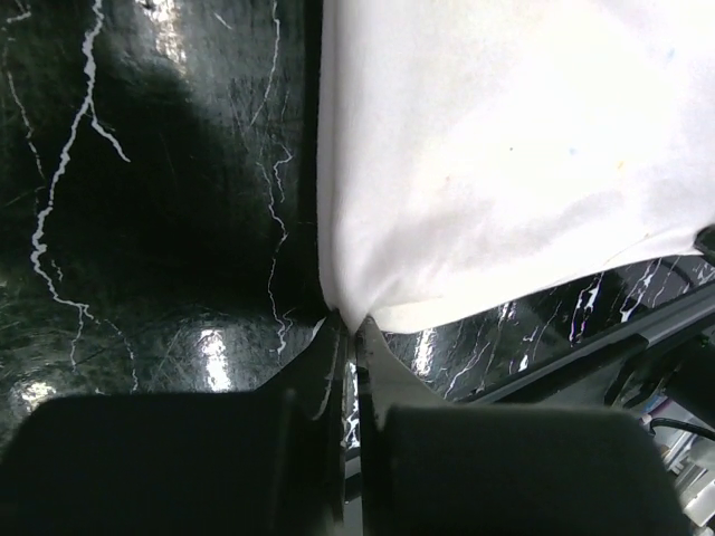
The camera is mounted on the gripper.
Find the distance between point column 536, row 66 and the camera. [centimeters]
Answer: about 12.9 cm
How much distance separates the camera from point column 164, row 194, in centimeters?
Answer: about 10.1 cm
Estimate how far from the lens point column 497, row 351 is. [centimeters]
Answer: about 22.8 cm
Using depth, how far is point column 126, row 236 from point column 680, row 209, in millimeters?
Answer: about 253 mm
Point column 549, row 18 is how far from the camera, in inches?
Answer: about 4.8 in
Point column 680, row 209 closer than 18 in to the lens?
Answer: yep
